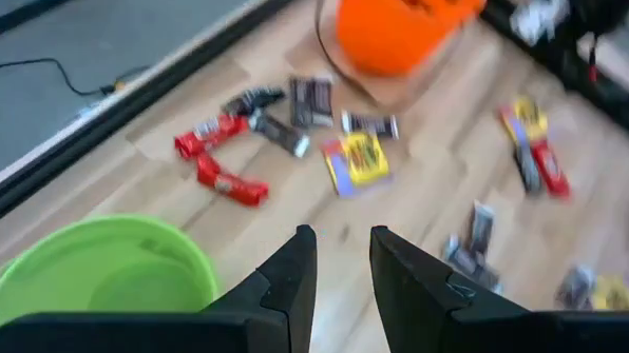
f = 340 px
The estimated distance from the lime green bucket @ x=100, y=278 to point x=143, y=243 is 0.053 meters.
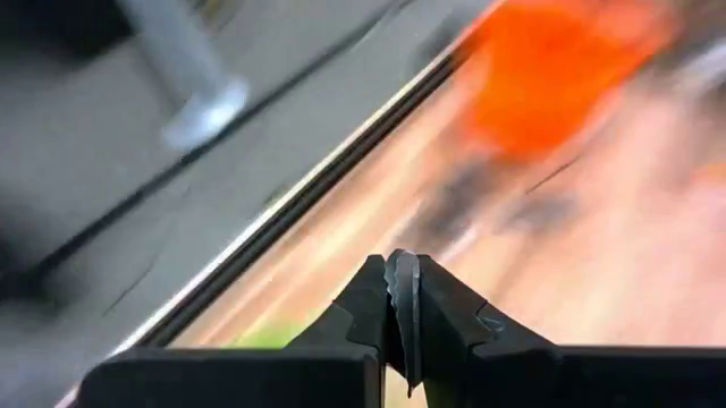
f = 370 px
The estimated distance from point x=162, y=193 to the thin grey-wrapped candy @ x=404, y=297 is 1.758 meters.
